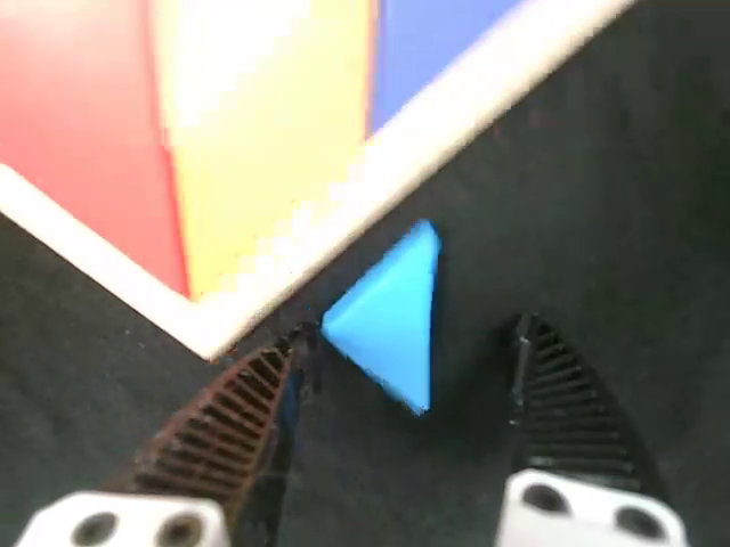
Input: Estimate the distance between the camera and the light blue triangle seen at [394, 313]. Report lengths in centimeters. Just the number.
Output: 11.7
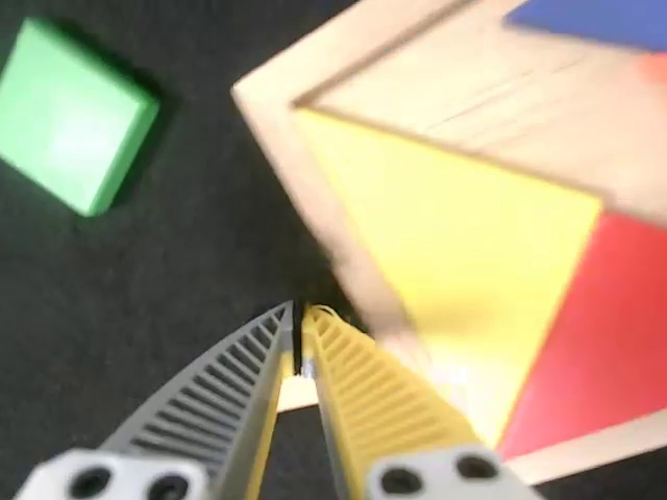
Input: Estimate the distance between the camera and the point at [137, 124]. Report lengths in centimeters. Just the number.
Output: 11.5
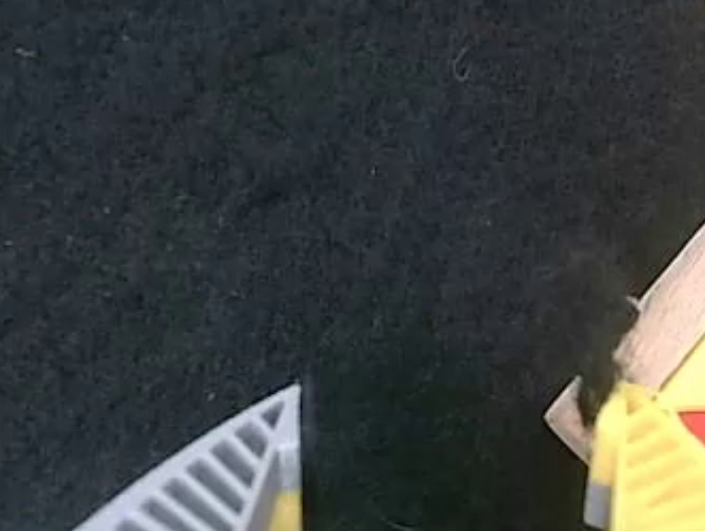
Input: Estimate the distance between the camera and the point at [548, 69]. Report lengths in centimeters. Just the number.
Output: 17.3
